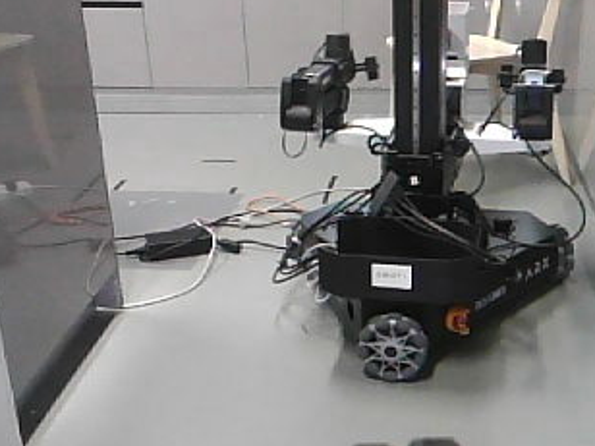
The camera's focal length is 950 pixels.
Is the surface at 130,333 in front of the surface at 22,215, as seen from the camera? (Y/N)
N
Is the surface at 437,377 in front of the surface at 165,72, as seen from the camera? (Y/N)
Y
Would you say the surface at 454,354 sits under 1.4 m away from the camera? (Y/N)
N
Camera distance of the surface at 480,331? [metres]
2.13 m
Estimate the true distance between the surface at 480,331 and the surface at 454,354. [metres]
0.12 m
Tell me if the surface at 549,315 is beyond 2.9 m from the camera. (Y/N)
N
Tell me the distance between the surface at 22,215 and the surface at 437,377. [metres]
0.86 m
